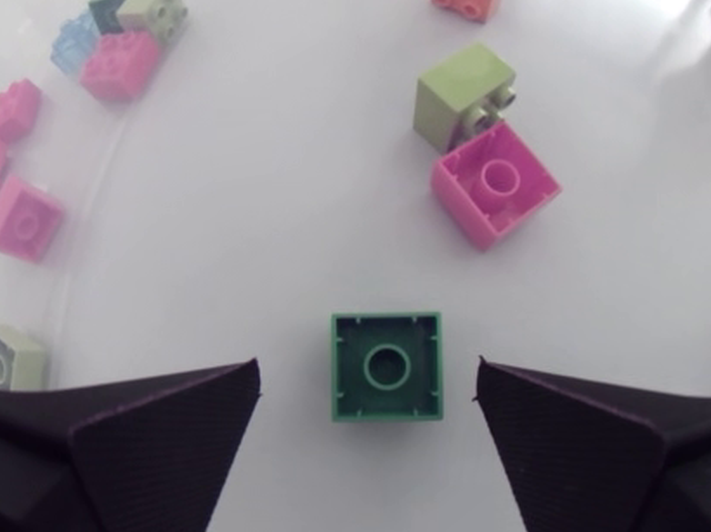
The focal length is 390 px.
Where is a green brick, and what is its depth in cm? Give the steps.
Location: (385, 342)
Edges: (386, 314), (386, 420)
Apparent span = 420 − 314 = 106 px
Actual span ≈ 3.2 cm
Distance from the camera = focal length × actual span / apparent span = 390 × 3.2 / 106 = 11.8 cm
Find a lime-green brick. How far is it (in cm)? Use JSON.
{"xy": [153, 11], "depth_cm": 14.0}
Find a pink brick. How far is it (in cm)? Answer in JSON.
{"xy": [493, 184], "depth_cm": 12.8}
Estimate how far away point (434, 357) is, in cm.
11.0
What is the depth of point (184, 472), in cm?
7.0
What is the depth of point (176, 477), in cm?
6.6
